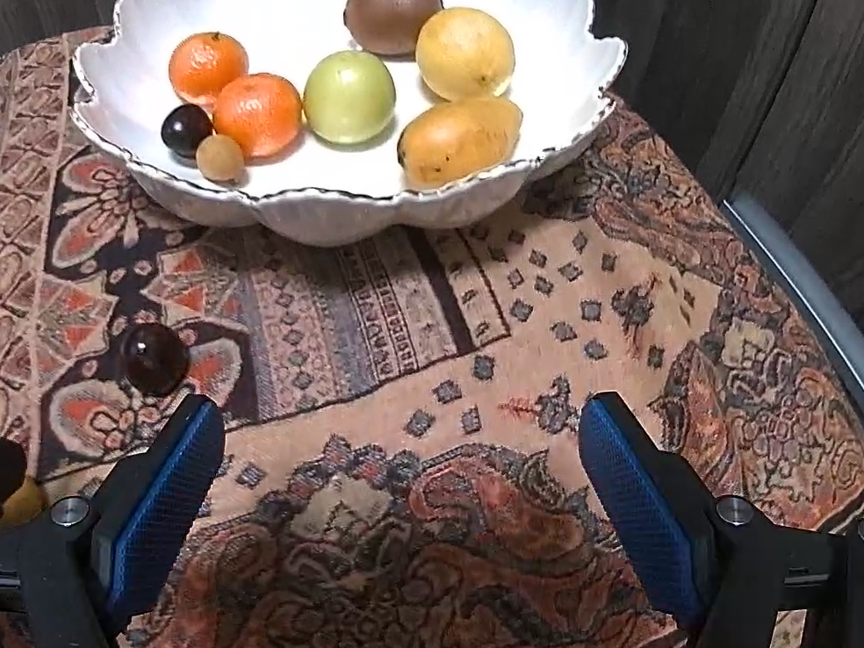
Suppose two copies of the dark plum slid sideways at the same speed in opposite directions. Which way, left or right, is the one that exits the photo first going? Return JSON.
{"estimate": "left"}
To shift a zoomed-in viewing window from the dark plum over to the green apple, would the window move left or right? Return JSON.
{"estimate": "right"}
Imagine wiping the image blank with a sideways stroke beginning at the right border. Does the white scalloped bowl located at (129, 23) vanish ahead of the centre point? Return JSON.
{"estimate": "no"}
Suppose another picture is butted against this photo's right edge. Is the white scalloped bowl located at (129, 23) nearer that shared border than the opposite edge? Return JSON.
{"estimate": "no"}
